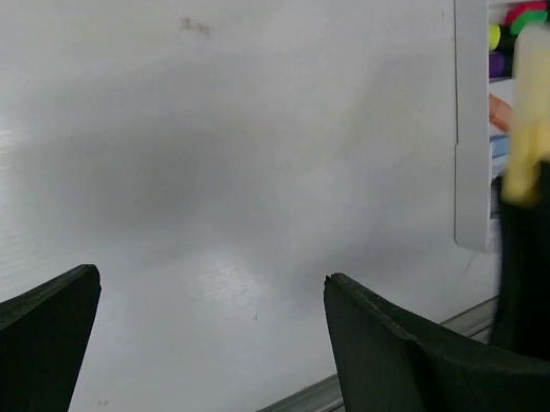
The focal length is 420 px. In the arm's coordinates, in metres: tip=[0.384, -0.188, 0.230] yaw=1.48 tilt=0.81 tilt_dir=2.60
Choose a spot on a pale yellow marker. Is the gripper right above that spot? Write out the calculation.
Pale yellow marker: at (533, 126)
Going straight down, the gripper lands at: (112, 209)
Offset right in the picture ≈ 0.201 m
Offset up in the picture ≈ 0.062 m
Picture right, in the arm's axes = (cos(yaw), sin(yaw)) = (cos(1.48), sin(1.48)) = (0.091, 0.996)
Picture up, in the arm's axes = (-sin(yaw), cos(yaw)) = (-0.996, 0.091)
Move = offset right × picture right + offset up × picture up = 0.201 × (0.091, 0.996) + 0.062 × (-0.996, 0.091) = (-0.043, 0.206) m
Target = tip + move = (0.384, -0.188) + (-0.043, 0.206) = (0.341, 0.018) m
Length of the move = √((-0.043)² + 0.206²) = 0.210 m
Lined up (within 0.02 m)? 0.210 ≥ 0.02, so no
